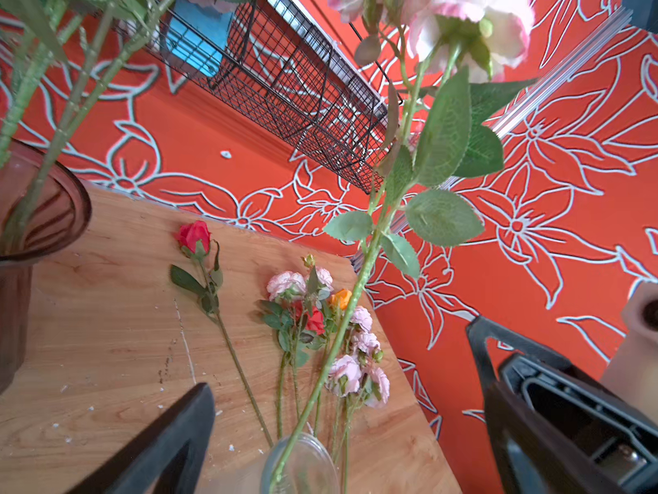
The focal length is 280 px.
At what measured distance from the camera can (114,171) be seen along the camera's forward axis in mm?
491

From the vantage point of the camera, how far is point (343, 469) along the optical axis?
1.504ft

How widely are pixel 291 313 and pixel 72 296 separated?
312 millimetres

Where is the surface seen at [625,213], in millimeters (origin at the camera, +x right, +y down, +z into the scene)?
(651, -68, 562)

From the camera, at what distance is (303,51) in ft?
1.452

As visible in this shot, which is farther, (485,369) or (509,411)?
(485,369)

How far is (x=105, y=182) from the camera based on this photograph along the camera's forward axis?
0.496m

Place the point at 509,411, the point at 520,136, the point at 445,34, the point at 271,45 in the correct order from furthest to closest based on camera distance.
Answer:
the point at 520,136 > the point at 271,45 > the point at 445,34 > the point at 509,411

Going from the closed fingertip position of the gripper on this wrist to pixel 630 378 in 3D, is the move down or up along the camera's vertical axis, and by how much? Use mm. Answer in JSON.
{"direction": "down", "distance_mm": 29}

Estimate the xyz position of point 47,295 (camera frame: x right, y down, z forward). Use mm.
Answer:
(-321, 51, 342)

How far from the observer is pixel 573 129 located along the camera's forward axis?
64.9cm

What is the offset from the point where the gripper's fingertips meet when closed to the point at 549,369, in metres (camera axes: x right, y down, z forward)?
(0.112, 0.013, 0.046)

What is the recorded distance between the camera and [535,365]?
5.55 inches

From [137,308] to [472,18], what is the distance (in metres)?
0.465

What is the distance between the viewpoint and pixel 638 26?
0.594m

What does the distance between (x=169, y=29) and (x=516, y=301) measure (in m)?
0.814

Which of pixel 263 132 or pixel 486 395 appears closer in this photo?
pixel 486 395

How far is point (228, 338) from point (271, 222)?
32.6 cm

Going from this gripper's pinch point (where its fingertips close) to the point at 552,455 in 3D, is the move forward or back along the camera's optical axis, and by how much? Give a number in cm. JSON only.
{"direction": "back", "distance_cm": 3.5}

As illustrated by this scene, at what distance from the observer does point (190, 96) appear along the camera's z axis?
449mm

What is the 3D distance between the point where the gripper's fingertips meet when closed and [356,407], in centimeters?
51.6

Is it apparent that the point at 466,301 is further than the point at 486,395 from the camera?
Yes

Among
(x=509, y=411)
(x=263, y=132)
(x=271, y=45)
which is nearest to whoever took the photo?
(x=509, y=411)

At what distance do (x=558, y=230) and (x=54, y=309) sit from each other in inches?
36.48

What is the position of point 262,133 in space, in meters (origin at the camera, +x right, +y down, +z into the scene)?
(-0.127, -0.206, 0.537)

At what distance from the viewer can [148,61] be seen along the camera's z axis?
398 millimetres

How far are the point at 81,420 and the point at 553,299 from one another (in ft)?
2.770
